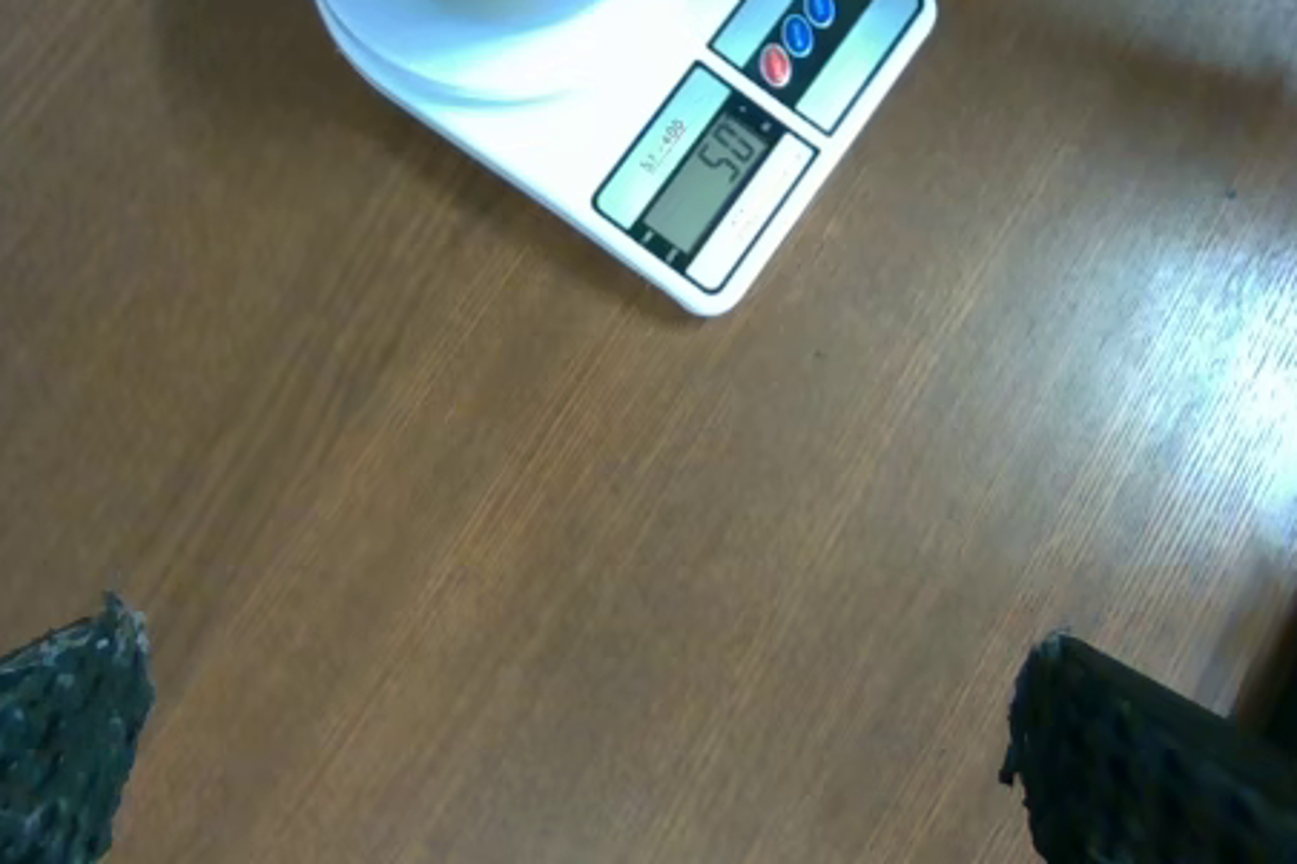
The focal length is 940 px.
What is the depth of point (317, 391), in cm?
33.5
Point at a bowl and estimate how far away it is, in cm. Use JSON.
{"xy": [552, 1], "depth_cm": 29.2}
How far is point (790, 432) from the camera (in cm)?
33.1
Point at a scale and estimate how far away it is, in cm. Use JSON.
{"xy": [667, 107], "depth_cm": 33.1}
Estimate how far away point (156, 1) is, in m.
0.366
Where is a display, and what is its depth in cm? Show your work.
Location: (724, 159)
Opposite edges: (666, 236), (746, 127)
Size in the image = √((746 − 666)² + (236 − 127)²) = 135 px
True size ≈ 5.0 cm
Distance from the camera = focal length × true size / size in the image = 940 × 5.0 / 135 = 34.8 cm
